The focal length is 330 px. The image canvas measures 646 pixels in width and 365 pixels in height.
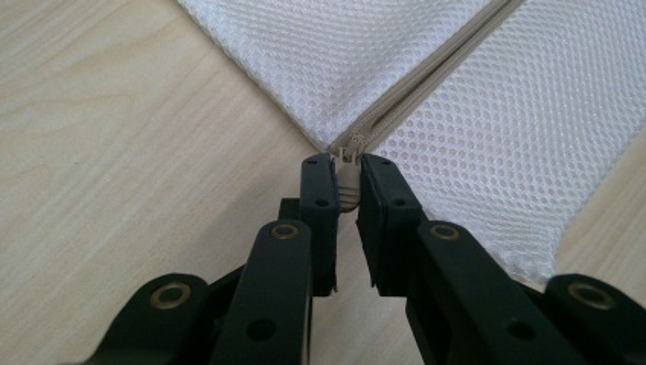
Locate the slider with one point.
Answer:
(348, 151)

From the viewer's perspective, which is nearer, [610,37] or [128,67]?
[128,67]

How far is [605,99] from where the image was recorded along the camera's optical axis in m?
0.154

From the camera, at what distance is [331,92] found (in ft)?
0.449

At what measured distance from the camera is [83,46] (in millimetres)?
128

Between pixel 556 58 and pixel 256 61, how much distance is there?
0.452 feet

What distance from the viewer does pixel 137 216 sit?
0.391 ft

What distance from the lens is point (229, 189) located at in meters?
0.125

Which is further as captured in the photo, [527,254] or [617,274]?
[617,274]

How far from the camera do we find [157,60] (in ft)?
0.430

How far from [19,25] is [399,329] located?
0.186m

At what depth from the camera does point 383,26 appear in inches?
5.80

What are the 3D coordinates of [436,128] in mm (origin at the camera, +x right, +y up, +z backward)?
(45, 22, -131)

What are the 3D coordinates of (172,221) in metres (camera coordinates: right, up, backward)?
(-0.055, -0.014, -0.120)

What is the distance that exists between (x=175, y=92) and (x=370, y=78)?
79 mm

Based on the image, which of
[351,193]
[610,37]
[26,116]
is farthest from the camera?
[610,37]

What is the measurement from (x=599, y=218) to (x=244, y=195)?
0.152m

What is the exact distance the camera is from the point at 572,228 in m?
0.140
